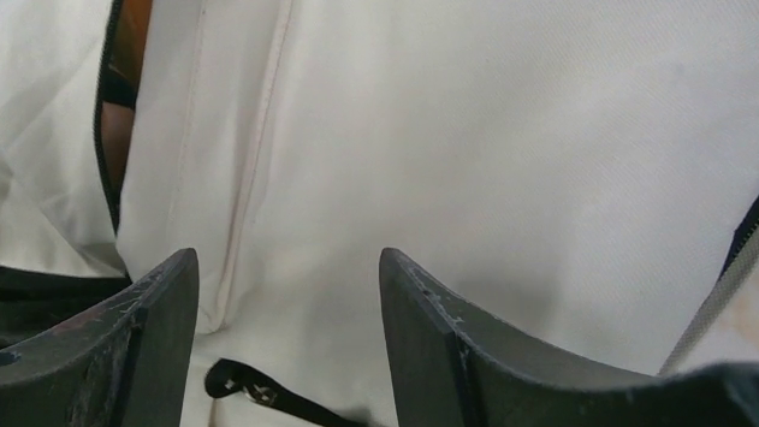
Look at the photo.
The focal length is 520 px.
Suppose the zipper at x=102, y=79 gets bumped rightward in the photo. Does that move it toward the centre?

yes

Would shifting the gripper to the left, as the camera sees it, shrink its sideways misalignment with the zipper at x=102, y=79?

yes

